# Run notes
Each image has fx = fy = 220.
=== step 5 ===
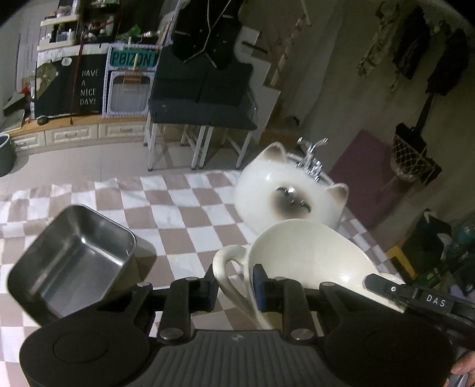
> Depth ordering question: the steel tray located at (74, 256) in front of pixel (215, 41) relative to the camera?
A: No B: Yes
B: Yes
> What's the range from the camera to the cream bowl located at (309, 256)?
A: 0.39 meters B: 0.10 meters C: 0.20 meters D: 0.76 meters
C: 0.20 meters
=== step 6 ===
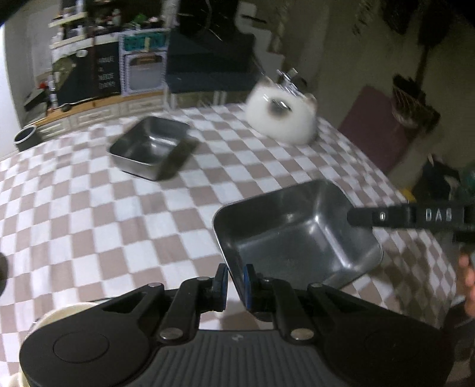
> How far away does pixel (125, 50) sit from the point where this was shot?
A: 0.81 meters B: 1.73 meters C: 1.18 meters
C: 1.18 meters
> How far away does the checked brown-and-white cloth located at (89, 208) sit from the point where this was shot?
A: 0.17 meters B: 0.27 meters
B: 0.27 meters
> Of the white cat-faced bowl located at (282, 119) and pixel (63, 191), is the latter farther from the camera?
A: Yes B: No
B: No
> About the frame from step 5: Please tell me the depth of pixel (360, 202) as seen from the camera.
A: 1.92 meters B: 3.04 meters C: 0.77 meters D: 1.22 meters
A: 1.92 meters
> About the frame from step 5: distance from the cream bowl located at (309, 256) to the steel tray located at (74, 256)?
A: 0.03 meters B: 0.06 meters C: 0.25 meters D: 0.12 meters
C: 0.25 meters
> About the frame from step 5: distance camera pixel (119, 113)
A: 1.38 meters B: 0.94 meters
A: 1.38 meters
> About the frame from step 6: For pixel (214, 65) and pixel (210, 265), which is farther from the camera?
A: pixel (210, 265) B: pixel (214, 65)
B: pixel (214, 65)
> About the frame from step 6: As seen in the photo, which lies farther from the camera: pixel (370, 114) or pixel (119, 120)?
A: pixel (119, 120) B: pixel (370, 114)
B: pixel (370, 114)
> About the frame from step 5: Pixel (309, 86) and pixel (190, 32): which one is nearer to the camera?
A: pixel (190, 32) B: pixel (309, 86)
A: pixel (190, 32)
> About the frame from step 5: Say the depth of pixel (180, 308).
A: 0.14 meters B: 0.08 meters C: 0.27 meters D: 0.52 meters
B: 0.08 meters
